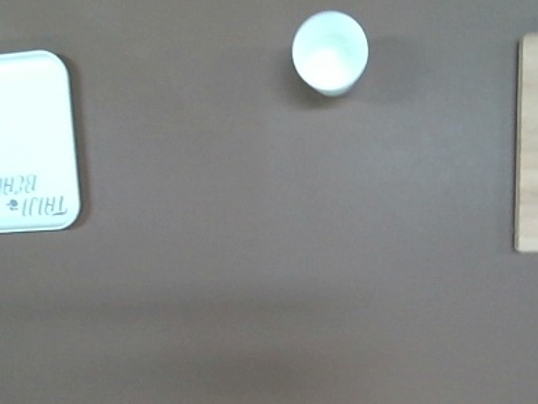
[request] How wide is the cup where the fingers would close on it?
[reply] Roughly 0.077 meters.
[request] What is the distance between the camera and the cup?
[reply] Roughly 0.562 meters.
